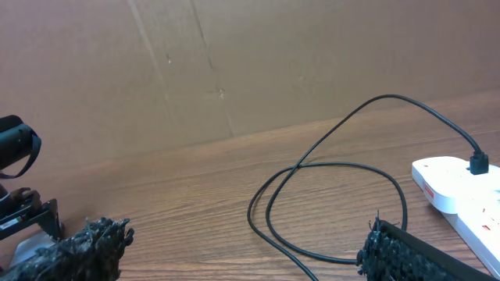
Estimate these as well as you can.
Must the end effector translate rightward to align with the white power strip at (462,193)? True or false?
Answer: true
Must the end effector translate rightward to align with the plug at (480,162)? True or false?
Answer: true
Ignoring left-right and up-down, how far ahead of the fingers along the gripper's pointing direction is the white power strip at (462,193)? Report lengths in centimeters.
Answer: 14.0 cm
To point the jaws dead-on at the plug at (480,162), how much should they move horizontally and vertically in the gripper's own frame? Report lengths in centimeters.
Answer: right 23.6 cm; down 5.7 cm
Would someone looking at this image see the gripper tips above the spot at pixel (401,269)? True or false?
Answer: true
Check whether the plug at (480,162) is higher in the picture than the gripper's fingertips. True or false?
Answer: true
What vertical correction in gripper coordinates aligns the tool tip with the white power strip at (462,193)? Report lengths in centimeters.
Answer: down 8.6 cm
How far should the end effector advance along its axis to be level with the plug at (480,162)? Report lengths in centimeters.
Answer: 15.3 cm
